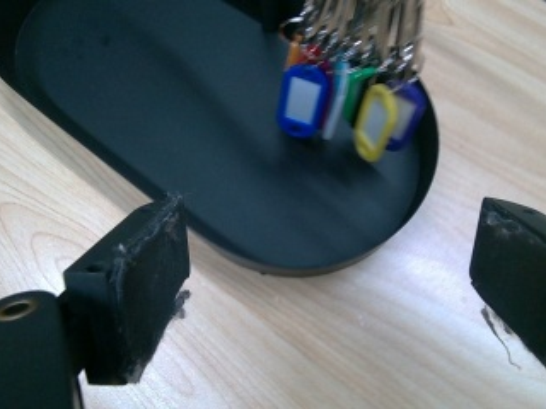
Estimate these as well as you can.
[request] At what distance from the camera does the tags at [347, 94] appear (m)? Use a full sentence.
[reply] The estimated depth of the tags at [347, 94] from the camera is 0.189 m.
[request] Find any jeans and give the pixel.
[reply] I don't see the jeans anywhere in the frame.
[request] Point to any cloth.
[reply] I can't tell, because I don't see any cloth.
